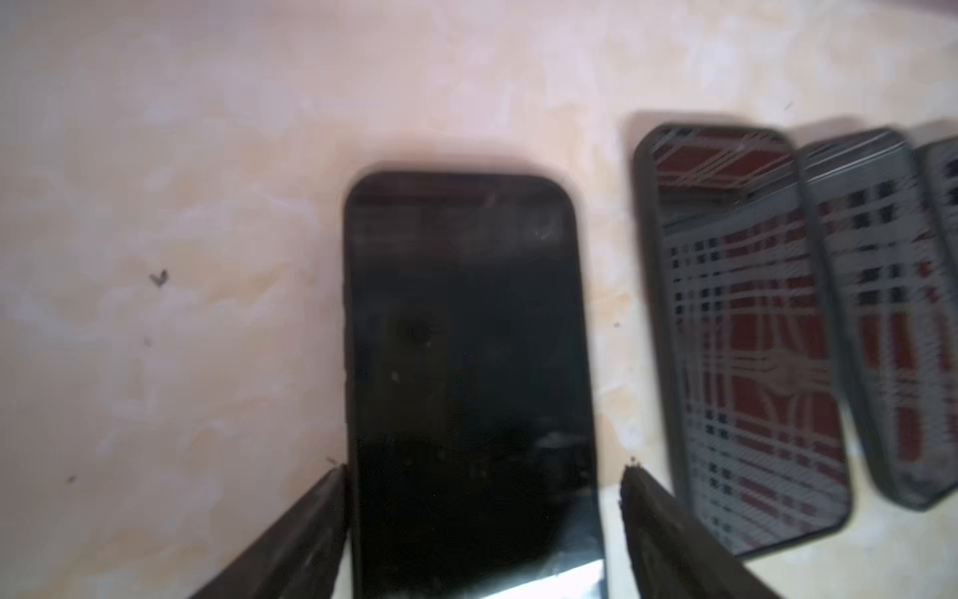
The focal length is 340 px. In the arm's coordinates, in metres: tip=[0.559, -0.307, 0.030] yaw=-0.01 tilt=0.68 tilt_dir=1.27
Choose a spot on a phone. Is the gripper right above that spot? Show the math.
Phone: at (470, 392)
Spot straight below the gripper: (477, 483)
Offset right in the picture ≈ -0.002 m
Offset up in the picture ≈ 0.025 m
Picture right, in the arm's axes = (cos(yaw), sin(yaw)) = (cos(-0.01), sin(-0.01)) = (1.000, -0.010)
Picture up, in the arm's axes = (-sin(yaw), cos(yaw)) = (0.010, 1.000)
Move = offset right × picture right + offset up × picture up = -0.002 × (1.000, -0.010) + 0.025 × (0.010, 1.000) = (-0.002, 0.025) m
Target = tip + move = (0.559, -0.307) + (-0.002, 0.025) = (0.557, -0.282) m
Length of the move = √((-0.002)² + 0.025²) = 0.025 m
Lined up (within 0.02 m)? 0.025 ≥ 0.02, so no
